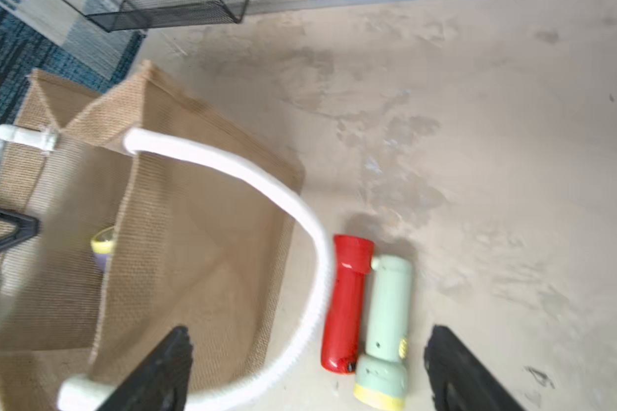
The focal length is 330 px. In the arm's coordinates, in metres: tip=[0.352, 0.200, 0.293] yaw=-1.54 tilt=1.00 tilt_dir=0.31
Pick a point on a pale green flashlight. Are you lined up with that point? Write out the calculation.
Pale green flashlight: pixel (380, 370)
Spot straight below the gripper: (426, 348)
Gap right in the image ≈ -0.035 m
Gap up in the image ≈ -0.015 m
Image right, in the arm's axes = (cos(yaw), sin(yaw)) = (cos(-1.54), sin(-1.54)) = (0.031, -1.000)
Image up, in the arm's axes = (-sin(yaw), cos(yaw)) = (1.000, 0.031)
Move = gap right × image right + gap up × image up = -0.035 × (0.031, -1.000) + (-0.015) × (1.000, 0.031) = (-0.016, 0.035) m
New position = tip + move = (0.352, 0.200) + (-0.016, 0.035) = (0.336, 0.235) m
Distance to move = √((-0.016)² + 0.035²) = 0.038 m
Lined up (within 0.02 m)? 0.038 ≥ 0.02, so no
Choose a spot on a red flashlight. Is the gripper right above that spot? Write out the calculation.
Red flashlight: pixel (353, 248)
Spot straight below the gripper: (426, 348)
Gap right in the image ≈ -0.053 m
Gap up in the image ≈ 0.084 m
Image right, in the arm's axes = (cos(yaw), sin(yaw)) = (cos(-1.54), sin(-1.54)) = (0.031, -1.000)
Image up, in the arm's axes = (-sin(yaw), cos(yaw)) = (1.000, 0.031)
Move = gap right × image right + gap up × image up = -0.053 × (0.031, -1.000) + 0.084 × (1.000, 0.031) = (0.082, 0.056) m
New position = tip + move = (0.352, 0.200) + (0.082, 0.056) = (0.434, 0.256) m
Distance to move = √(0.082² + 0.056²) = 0.099 m
Lined up (within 0.02 m)? 0.099 ≥ 0.02, so no
